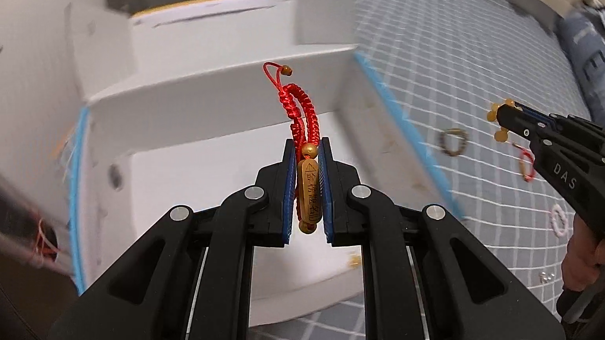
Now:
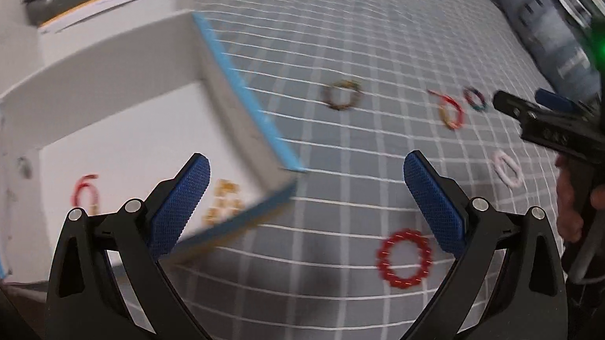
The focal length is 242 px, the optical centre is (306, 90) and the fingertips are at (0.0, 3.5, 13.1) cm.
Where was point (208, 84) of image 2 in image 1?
[342, 117]
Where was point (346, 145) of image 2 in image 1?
[456, 189]
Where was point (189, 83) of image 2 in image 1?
[322, 113]
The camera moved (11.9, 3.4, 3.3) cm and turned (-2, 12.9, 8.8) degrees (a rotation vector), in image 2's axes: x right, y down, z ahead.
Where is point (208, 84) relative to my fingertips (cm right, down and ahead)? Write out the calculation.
In image 1: (342, 117)
Lens distortion: too large to triangulate
Estimated depth: about 33.4 cm
Right of the camera: about -14.3 cm
Down from the camera: about -0.9 cm
From the fingertips = (right, down, depth) - fingertips = (-14.3, -0.9, 33.4) - (0.0, 3.5, 13.1) = (-14.3, -4.4, 20.3) cm
Between the fingers? no
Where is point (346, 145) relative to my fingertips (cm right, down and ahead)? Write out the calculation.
In image 1: (456, 189)
Lens distortion: too large to triangulate
Estimated depth: about 30.3 cm
Right of the camera: about 5.2 cm
Down from the camera: about 7.1 cm
From the fingertips = (right, down, depth) - fingertips = (5.2, 7.1, 30.3) - (0.0, 3.5, 13.1) = (5.2, 3.6, 17.2) cm
Between the fingers? no
